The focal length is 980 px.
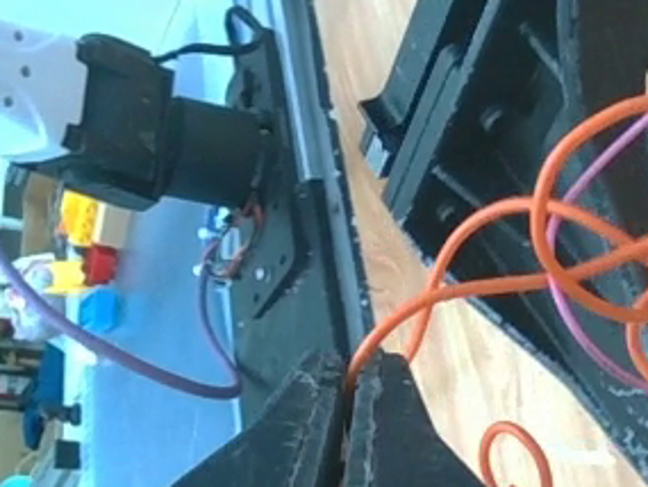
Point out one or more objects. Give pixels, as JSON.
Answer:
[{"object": "orange cable", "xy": [610, 262]}]

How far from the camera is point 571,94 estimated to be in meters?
0.169

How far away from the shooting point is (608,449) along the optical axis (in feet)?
1.044

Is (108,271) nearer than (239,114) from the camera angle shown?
No

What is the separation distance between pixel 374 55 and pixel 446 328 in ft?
0.586

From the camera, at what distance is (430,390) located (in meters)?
0.422

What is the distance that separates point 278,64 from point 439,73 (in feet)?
1.478

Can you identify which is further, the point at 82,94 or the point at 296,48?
the point at 296,48

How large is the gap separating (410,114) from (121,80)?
0.380 metres

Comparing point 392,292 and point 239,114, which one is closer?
point 392,292

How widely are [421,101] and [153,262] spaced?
25.90 inches

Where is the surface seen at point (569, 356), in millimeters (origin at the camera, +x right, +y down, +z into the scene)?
(53, 24, 206)

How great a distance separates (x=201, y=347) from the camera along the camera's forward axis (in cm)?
69.4

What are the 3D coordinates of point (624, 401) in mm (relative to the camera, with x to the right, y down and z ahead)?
(62, 32, 196)

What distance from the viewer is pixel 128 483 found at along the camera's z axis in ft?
2.655

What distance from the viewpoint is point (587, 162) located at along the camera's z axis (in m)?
0.175

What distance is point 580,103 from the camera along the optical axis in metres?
0.169

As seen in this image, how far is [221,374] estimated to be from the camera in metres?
0.638
